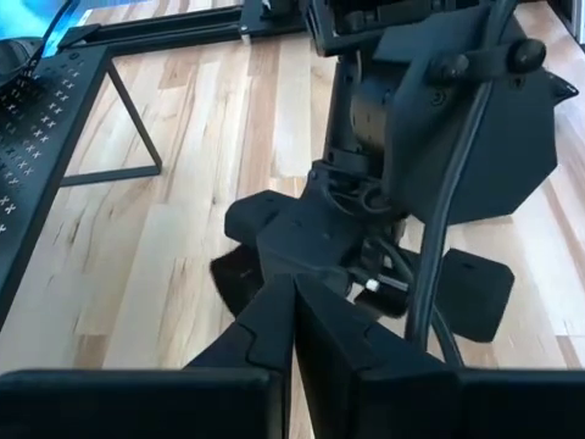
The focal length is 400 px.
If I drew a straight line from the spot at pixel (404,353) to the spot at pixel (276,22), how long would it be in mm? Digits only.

610

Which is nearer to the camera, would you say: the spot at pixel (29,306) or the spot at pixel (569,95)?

spot at pixel (29,306)

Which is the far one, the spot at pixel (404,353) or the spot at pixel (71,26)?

spot at pixel (71,26)

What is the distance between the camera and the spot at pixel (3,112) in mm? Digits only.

291

